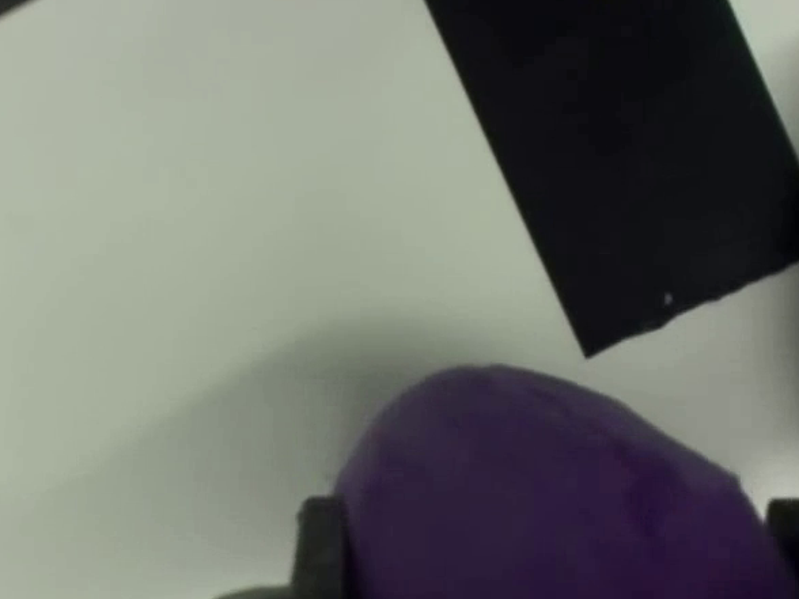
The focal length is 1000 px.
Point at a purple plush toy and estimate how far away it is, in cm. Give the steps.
Location: (580, 584)
Edges: (357, 575), (781, 563)
Size in pixels = sqrt((781 - 357)**2 + (575 - 563)**2) = 424 px
True size ~ 5.9 cm
Depth = focal length * true size / size in pixels = 1000 * 5.9 / 424 = 13.9 cm
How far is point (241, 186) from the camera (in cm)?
18.6
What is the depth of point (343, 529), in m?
0.147
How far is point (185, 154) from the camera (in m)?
0.186
